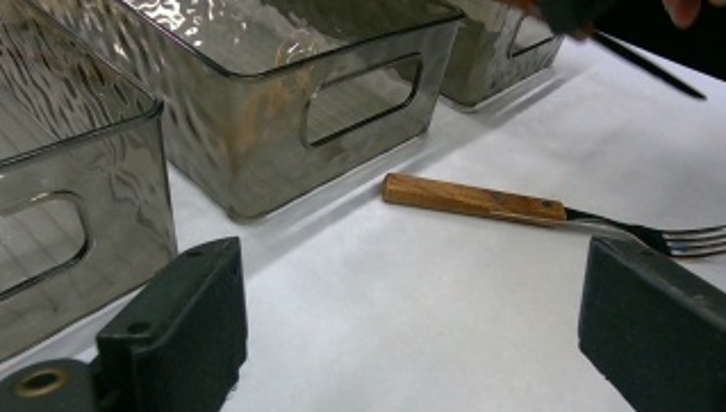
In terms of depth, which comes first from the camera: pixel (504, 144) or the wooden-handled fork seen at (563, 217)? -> wooden-handled fork seen at (563, 217)
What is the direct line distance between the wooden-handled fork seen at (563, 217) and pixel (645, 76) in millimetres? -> 278
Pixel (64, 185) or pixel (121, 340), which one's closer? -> pixel (121, 340)
